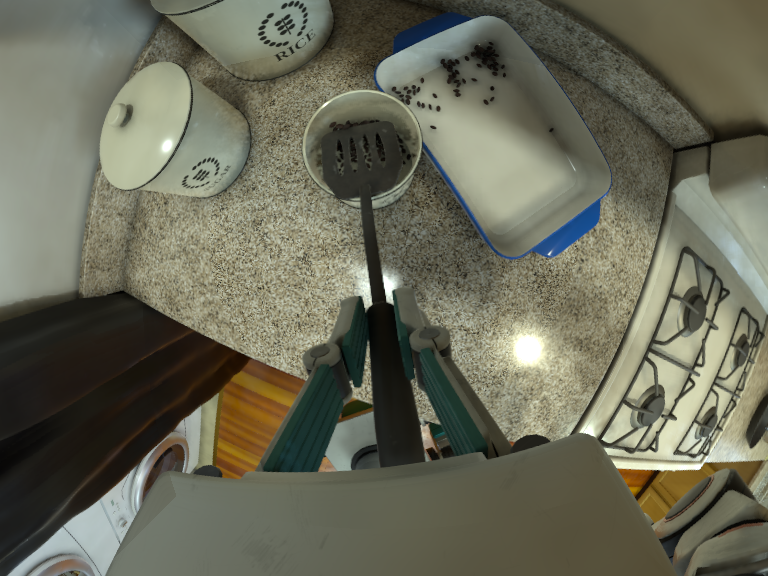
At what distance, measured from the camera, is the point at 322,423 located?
0.105m

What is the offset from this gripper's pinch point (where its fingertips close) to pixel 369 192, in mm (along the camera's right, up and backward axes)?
(-10, 96, -68)

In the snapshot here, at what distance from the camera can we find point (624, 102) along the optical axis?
13.32 inches

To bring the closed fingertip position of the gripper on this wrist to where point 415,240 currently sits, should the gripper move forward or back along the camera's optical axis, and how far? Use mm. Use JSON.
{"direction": "forward", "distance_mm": 230}

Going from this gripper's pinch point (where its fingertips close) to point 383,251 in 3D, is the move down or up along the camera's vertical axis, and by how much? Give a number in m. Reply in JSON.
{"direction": "up", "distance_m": 0.068}

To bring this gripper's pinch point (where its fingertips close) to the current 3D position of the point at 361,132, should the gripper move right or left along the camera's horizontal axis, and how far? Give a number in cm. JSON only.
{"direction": "left", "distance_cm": 2.1}

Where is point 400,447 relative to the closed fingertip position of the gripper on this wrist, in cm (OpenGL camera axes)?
(1.1, -6.3, 2.6)

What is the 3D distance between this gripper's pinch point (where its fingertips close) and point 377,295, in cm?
2.3

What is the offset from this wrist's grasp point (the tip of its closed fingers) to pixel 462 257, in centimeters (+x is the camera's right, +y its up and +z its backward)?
(10.8, 6.1, -23.2)

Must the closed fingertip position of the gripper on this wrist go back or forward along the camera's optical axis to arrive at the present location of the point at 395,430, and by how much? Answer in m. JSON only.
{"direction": "back", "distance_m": 0.022}

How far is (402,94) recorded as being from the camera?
13.96 inches

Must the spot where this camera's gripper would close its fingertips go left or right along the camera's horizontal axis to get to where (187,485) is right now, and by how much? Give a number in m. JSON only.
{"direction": "left", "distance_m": 0.040}

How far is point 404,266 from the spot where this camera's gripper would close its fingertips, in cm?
24.3

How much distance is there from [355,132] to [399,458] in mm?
286

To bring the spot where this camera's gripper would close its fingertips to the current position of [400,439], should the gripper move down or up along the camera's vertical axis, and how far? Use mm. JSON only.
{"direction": "down", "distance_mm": 59}

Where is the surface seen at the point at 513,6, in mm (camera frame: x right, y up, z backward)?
(178, 386, -268)

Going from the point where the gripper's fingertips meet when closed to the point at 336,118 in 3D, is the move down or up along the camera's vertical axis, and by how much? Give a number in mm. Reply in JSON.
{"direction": "up", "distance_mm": 217}

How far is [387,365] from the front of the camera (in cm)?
16.6
